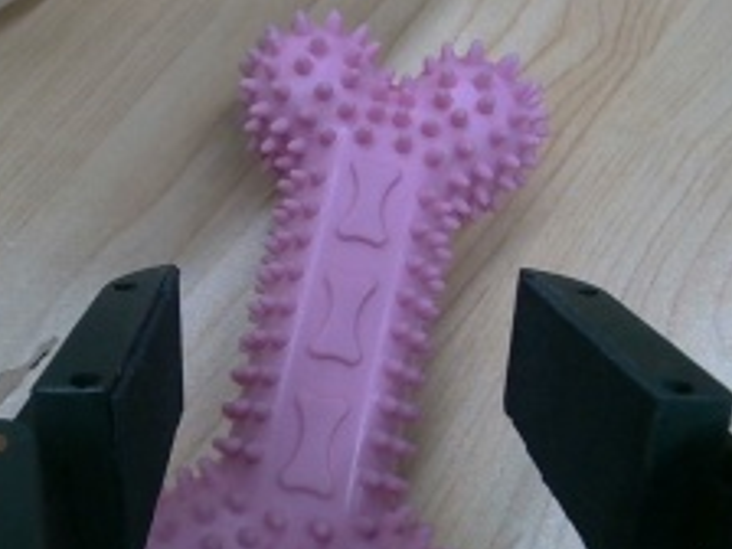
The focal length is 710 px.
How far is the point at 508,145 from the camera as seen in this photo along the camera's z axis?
0.426 ft

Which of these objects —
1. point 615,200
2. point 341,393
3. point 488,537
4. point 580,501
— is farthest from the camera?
point 615,200

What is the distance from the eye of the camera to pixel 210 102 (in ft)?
0.513

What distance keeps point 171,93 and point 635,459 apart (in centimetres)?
12.3

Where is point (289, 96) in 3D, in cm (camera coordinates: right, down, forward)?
(-1.4, -3.2, 12.6)

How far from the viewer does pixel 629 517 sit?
0.076 meters

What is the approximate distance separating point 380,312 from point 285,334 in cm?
1.6

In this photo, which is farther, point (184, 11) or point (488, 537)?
point (184, 11)

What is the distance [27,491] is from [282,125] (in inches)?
3.14

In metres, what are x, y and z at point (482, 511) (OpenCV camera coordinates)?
(0.021, 0.044, 0.135)

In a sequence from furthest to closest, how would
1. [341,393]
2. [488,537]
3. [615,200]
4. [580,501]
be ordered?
[615,200], [488,537], [341,393], [580,501]

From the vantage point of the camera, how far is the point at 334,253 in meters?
0.118

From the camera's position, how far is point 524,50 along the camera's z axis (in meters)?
0.166

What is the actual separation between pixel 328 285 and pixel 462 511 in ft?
0.172

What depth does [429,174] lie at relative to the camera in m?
0.125

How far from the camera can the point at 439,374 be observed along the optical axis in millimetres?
142

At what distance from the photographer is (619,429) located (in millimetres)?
78

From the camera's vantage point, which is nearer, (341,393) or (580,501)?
(580,501)

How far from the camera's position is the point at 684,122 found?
164 mm

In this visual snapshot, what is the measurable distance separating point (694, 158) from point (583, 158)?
0.93 inches

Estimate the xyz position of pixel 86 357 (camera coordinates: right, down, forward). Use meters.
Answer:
(-0.030, 0.009, 0.073)

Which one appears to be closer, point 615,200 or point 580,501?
point 580,501
